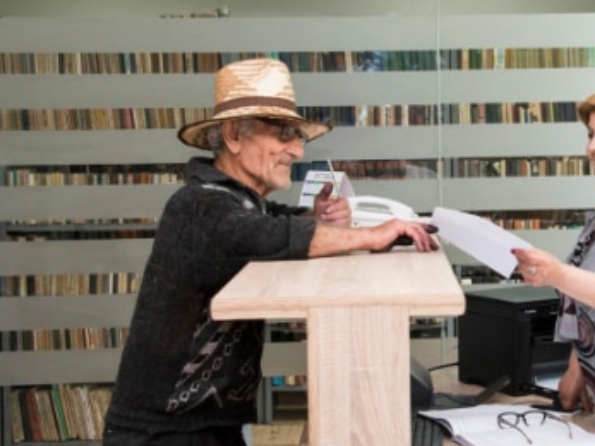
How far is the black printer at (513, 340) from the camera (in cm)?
256.4
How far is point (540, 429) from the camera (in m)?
2.166
